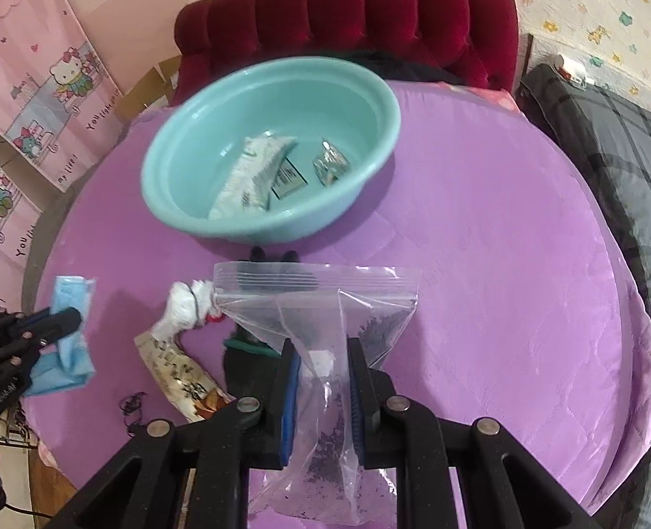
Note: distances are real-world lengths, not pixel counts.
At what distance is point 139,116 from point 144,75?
873mm

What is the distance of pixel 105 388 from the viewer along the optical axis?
25.5cm

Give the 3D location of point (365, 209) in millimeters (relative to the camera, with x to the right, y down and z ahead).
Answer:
(42, -58, 307)

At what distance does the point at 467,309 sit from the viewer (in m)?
0.241

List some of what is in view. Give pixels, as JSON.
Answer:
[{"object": "clear zip bag", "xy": [322, 293]}]

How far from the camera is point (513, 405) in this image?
19.4 cm

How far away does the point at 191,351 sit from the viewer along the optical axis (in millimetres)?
266

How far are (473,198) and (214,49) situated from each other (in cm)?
106.3

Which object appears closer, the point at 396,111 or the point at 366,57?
the point at 396,111

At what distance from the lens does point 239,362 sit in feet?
0.685

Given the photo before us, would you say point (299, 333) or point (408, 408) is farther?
point (299, 333)

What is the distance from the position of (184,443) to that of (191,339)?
0.230 m

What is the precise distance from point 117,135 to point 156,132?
1.097 metres

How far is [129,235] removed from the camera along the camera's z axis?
0.344 metres

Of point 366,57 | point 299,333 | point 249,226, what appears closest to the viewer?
point 299,333

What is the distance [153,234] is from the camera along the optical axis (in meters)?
0.339

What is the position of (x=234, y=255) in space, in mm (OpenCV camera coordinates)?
(-98, -10, 309)

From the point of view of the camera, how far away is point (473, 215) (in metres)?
0.281
